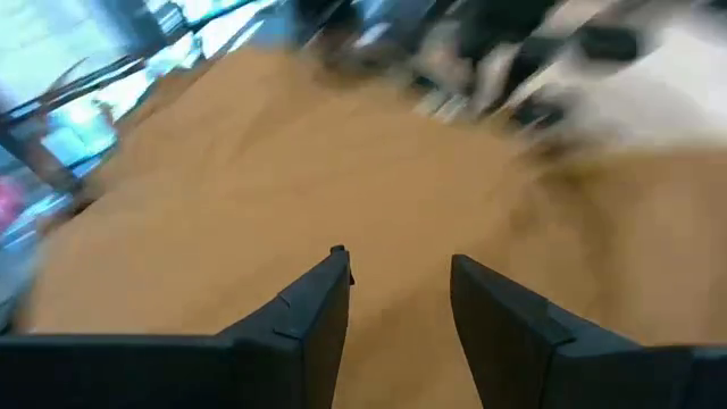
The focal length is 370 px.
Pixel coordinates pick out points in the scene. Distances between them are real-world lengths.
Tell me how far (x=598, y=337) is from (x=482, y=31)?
0.282m

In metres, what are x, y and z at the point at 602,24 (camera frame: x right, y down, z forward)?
(0.169, -0.132, 0.261)

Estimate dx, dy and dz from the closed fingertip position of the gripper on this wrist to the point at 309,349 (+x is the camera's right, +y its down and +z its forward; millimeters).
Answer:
(-19, 4, -51)

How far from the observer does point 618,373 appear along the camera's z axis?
0.044 meters

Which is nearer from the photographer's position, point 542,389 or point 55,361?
point 55,361

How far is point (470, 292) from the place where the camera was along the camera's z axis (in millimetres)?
86

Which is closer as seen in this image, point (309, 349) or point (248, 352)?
point (248, 352)

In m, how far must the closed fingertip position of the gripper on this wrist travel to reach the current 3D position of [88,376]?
0.084

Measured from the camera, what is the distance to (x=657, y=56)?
346 mm

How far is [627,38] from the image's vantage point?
258 mm

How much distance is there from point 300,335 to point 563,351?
0.041 m

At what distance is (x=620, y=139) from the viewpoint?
28.4cm

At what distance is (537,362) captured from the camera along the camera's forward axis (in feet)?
0.199

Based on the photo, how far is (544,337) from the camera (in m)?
0.059

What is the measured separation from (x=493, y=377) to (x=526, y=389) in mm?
13

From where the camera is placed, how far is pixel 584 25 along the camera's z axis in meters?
0.267

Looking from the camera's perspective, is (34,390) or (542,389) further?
(542,389)

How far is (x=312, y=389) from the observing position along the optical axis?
0.061 meters

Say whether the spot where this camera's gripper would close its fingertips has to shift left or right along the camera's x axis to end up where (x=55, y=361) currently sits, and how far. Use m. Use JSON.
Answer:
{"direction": "left", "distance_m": 0.039}

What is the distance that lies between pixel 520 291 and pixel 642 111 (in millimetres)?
307

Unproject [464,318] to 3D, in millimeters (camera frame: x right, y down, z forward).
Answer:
(24, 27, 91)

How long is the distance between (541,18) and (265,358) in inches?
12.65

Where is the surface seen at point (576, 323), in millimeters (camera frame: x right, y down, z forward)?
(37, 21, 65)
